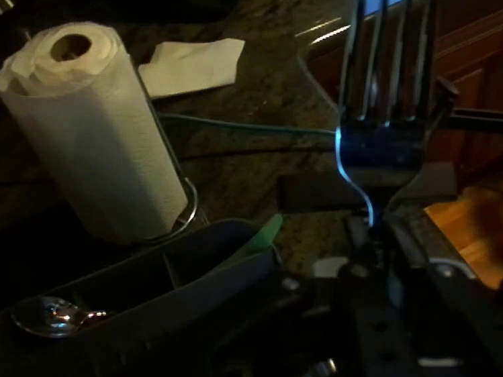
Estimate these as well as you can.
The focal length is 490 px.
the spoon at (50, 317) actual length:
7.5 centimeters
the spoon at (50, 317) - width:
3.7 centimeters
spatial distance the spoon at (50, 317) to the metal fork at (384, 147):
41.3 centimeters
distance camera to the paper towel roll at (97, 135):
51.4 centimeters
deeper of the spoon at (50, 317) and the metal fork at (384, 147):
the spoon
